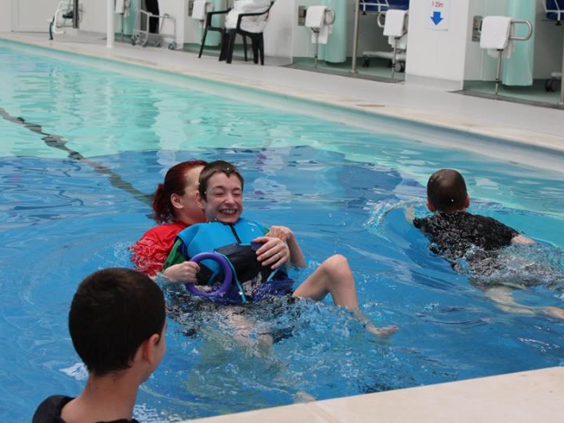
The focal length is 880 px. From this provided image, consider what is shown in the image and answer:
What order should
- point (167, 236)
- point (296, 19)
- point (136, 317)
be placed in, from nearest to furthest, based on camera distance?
point (136, 317) → point (167, 236) → point (296, 19)

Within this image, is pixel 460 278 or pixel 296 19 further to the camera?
pixel 296 19

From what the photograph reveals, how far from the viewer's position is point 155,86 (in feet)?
43.2

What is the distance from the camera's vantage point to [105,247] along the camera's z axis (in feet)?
15.9

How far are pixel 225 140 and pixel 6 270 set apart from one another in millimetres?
4254

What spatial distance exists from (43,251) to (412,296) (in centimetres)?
198

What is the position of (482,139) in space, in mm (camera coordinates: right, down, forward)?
(1818, -654, 8014)

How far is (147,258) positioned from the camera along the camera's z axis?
3.83 m

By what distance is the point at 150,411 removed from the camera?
9.46 feet

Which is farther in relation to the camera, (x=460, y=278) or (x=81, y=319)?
(x=460, y=278)

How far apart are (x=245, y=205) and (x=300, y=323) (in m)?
2.56

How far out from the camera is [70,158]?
734 centimetres

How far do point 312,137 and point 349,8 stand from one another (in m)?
8.07

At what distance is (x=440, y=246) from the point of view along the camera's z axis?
456 cm

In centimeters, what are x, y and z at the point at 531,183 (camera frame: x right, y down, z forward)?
(192, -21, 681)

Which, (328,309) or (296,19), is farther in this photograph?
(296,19)

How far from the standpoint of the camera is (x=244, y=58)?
17432 mm

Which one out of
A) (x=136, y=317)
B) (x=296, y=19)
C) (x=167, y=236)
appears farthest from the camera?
(x=296, y=19)

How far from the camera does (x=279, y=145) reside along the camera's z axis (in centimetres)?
831

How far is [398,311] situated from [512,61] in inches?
333

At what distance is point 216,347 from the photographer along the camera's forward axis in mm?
3274

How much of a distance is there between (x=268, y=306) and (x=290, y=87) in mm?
8376

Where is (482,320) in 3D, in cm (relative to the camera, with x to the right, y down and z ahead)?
(87, 47, 385)
